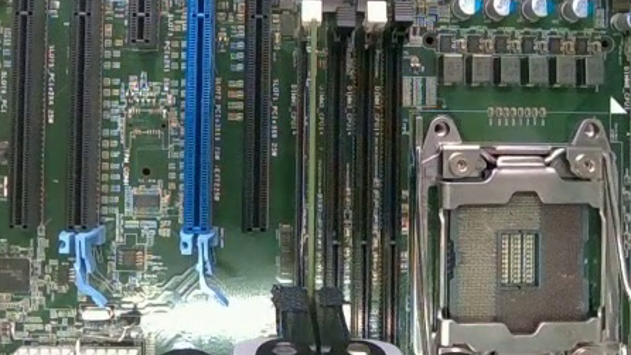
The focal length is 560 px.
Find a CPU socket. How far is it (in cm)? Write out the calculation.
Pixel: (524, 243)
Endpoints: (411, 256), (622, 260)
Apparent size = sqrt((622 - 411)**2 + (260 - 256)**2) = 211 px
Real size ~ 7.8 cm
Distance = focal length * real size / apparent size = 560 * 7.8 / 211 = 20.7 cm
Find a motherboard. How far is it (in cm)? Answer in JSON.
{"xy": [236, 85], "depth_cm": 20.5}
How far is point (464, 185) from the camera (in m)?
0.199
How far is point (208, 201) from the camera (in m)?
0.197
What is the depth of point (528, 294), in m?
0.202
